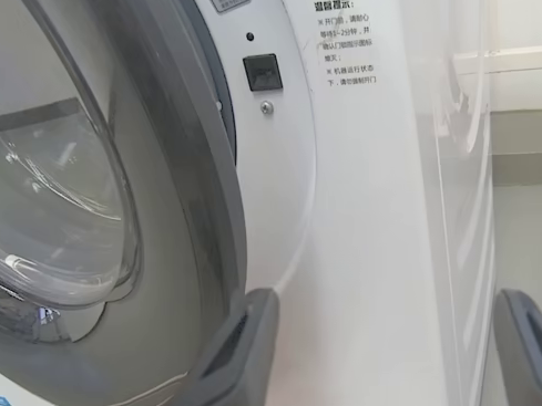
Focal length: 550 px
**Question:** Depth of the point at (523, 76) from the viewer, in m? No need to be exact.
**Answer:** around 0.99 meters

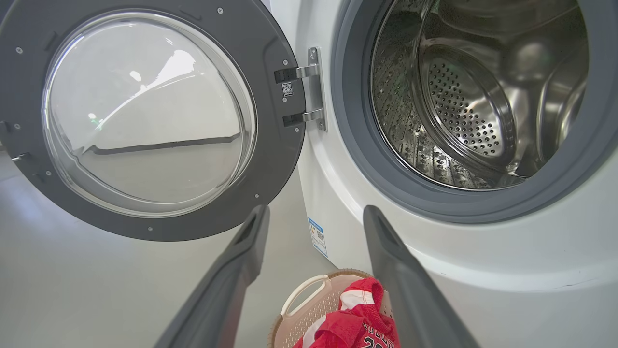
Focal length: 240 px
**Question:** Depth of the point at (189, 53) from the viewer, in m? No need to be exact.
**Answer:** around 0.32 meters

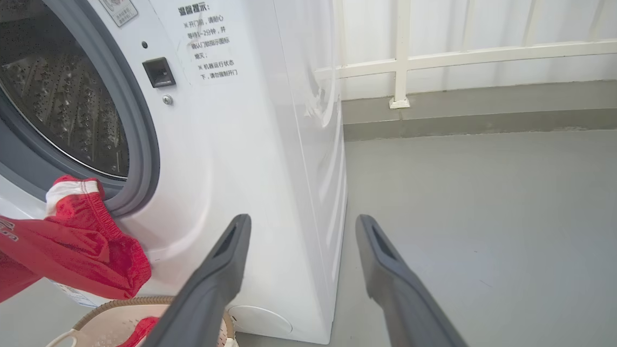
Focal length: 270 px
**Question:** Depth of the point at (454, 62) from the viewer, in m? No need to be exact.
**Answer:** around 0.84 meters

